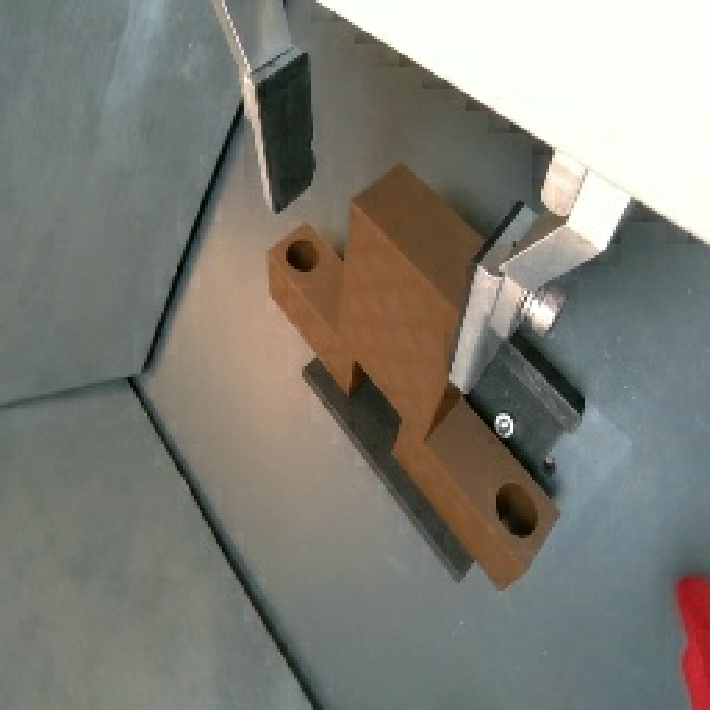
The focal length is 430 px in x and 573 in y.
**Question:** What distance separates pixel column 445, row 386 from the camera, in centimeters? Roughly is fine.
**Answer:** Maybe 17 cm.

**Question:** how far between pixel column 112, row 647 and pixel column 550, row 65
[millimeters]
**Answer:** Just about 368 mm.

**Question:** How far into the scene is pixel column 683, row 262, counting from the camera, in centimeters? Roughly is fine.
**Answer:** Around 19 cm.

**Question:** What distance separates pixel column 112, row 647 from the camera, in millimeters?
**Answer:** Approximately 307 mm.

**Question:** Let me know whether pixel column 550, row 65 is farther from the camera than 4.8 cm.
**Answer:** Yes

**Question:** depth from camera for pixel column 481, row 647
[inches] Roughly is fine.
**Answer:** The camera is 10 in from pixel column 481, row 647.

